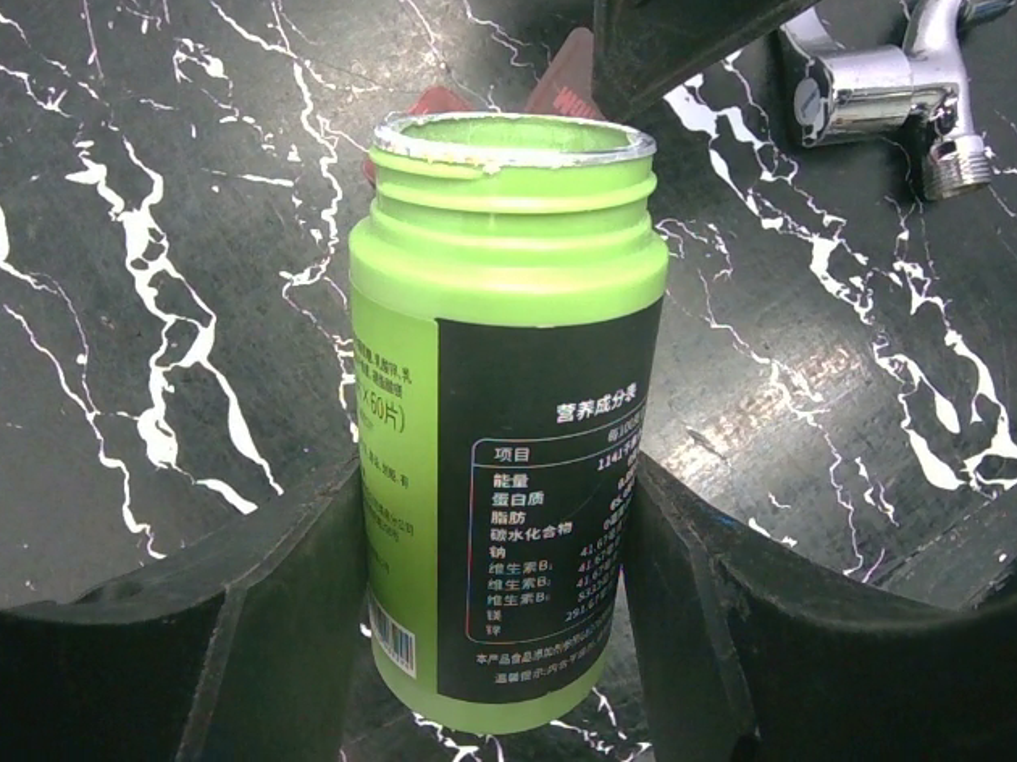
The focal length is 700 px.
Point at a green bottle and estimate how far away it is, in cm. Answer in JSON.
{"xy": [512, 262], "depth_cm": 8.8}
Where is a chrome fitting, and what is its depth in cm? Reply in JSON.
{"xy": [891, 84], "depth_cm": 22.4}
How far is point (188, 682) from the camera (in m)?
0.061
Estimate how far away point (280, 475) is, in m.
0.241
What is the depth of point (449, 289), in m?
0.089
